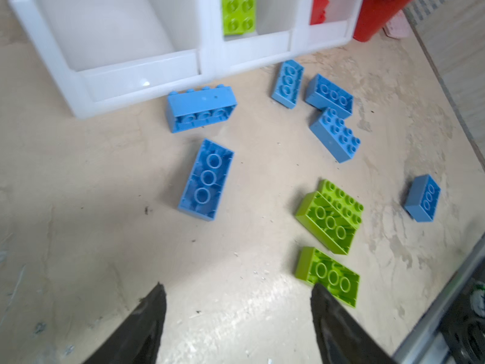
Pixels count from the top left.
Is the blue brick at (206, 180)'s width under 20 millimetres? True or false?
=> False.
how long the blue brick at (206, 180) in real life
=> 64 millimetres.
Give me the depth of the blue brick at (206, 180).
=> 186 millimetres.
I'd like the distance from the camera to the table at (53, 189).
=> 156 millimetres.
How far would I have to move to get from the table at (53, 189) to the blue brick at (206, 180) in a straight line?
=> 116 millimetres.
